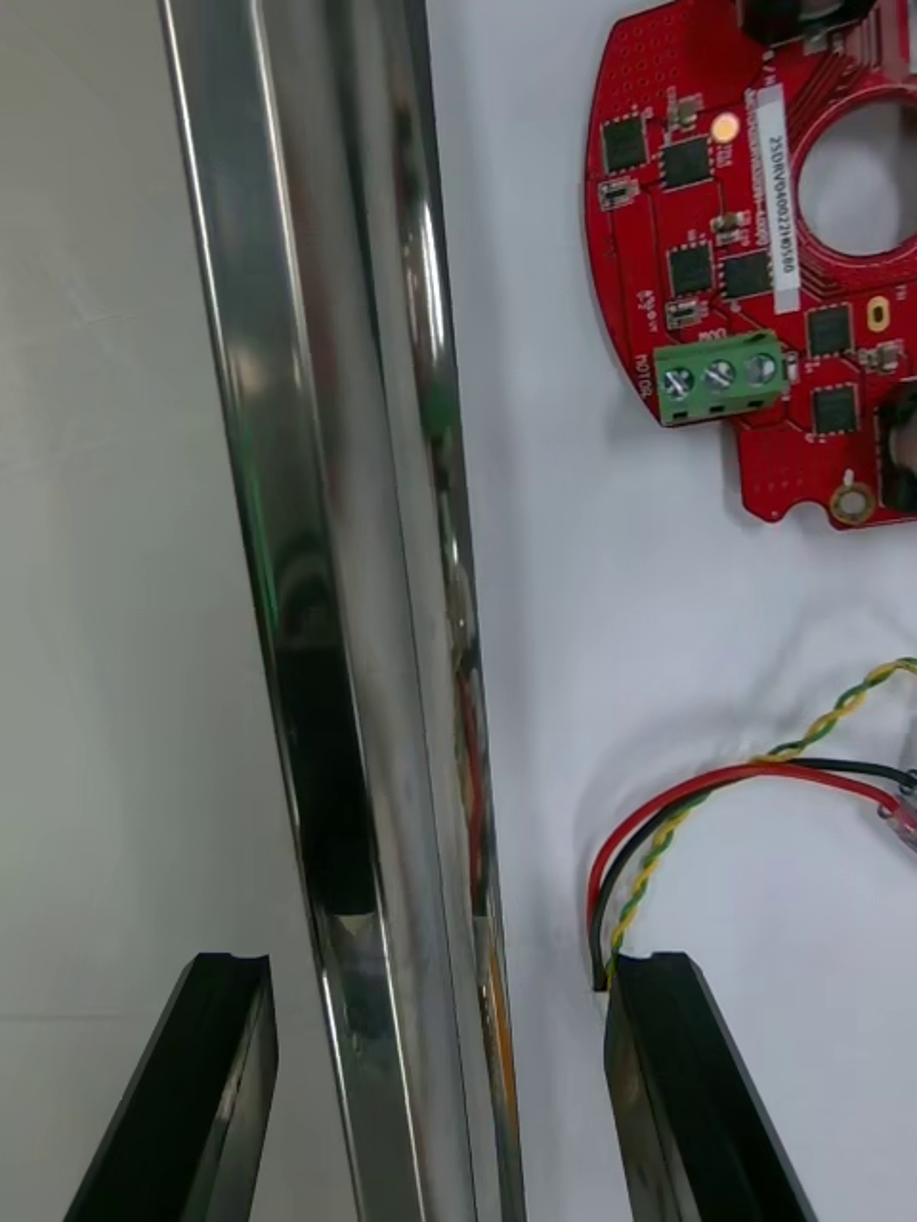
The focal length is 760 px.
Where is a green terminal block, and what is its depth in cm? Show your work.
Position in the image: (734, 375)
Edges: (657, 388), (783, 368)
Size in the image = √((783 - 657)² + (388 - 368)²) = 128 px
Actual size ≈ 1.5 cm
Depth = focal length × actual size / size in the image = 760 × 1.5 / 128 = 8.9 cm
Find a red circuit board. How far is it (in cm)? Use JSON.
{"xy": [682, 69], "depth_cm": 9.8}
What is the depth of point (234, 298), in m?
0.085
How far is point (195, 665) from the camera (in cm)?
13.2
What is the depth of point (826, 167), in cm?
10.0
